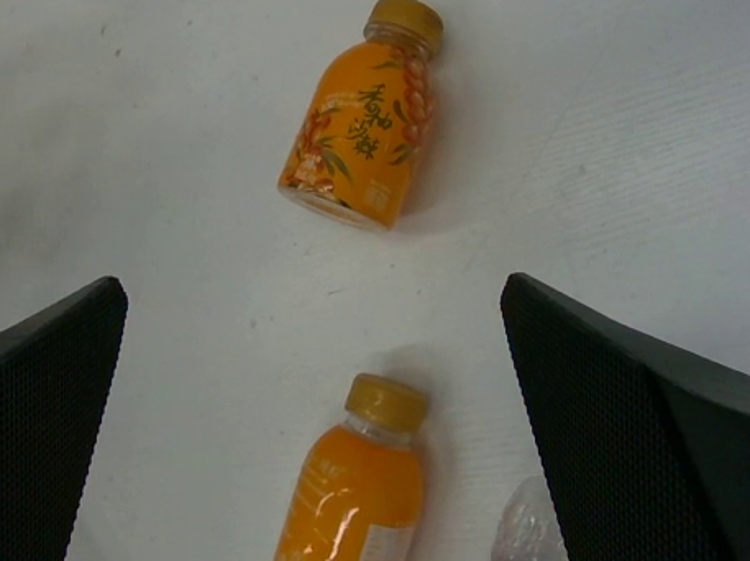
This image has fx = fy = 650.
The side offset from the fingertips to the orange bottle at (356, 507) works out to 0.7 in to the right.
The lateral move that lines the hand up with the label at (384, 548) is 1.3 in to the right.
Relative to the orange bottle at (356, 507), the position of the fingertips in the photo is higher.
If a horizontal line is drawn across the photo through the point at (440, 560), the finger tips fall above it.
